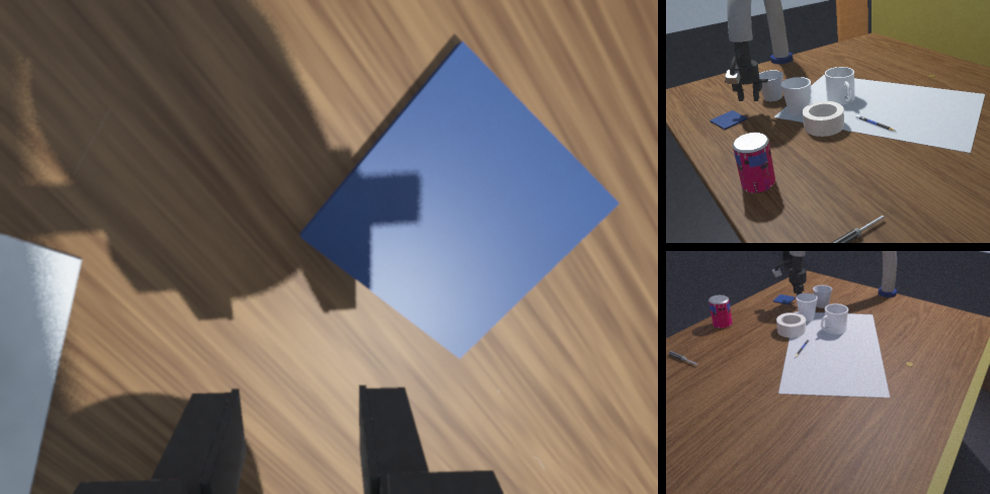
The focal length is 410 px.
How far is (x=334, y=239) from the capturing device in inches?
5.41

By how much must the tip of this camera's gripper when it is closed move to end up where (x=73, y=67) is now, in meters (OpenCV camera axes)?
(-0.069, -0.103, 0.007)

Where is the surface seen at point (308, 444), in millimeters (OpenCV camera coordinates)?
(-8, 83, 171)

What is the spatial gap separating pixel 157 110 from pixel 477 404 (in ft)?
0.536

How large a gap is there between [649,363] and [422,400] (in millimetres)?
95

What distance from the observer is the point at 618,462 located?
18.3 centimetres

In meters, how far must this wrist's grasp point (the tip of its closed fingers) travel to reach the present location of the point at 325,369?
0.045

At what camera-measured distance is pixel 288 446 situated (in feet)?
0.559

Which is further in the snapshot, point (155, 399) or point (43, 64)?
point (155, 399)

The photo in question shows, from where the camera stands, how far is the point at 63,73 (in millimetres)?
122

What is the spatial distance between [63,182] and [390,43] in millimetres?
114

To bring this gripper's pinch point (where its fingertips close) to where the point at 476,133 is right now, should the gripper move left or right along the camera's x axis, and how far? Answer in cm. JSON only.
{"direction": "right", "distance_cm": 5.5}

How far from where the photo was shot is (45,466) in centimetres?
16.7

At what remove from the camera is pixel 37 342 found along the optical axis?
148 millimetres

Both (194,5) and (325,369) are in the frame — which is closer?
(194,5)

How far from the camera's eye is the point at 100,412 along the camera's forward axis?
161 millimetres

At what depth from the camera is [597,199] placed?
138 mm

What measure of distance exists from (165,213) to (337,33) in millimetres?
80

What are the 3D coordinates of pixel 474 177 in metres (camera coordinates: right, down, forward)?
(0.048, -0.023, 0.133)

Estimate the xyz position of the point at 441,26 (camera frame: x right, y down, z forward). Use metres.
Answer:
(0.034, -0.067, 0.124)

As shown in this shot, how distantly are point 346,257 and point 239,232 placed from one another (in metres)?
0.038

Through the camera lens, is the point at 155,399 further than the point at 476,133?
Yes

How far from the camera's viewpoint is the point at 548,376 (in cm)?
16.6

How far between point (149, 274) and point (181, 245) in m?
0.016
